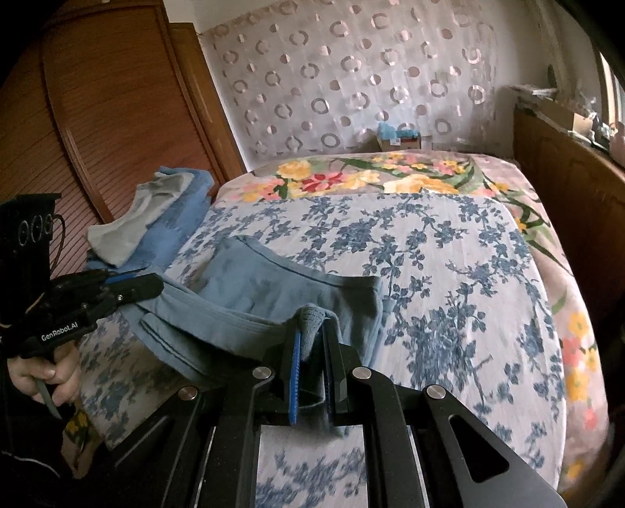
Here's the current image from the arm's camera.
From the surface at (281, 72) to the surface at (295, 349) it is 208.9cm.
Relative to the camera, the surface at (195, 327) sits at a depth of 17.0cm.
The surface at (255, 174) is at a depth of 126.3cm.
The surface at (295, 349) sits 9.9cm from the camera.
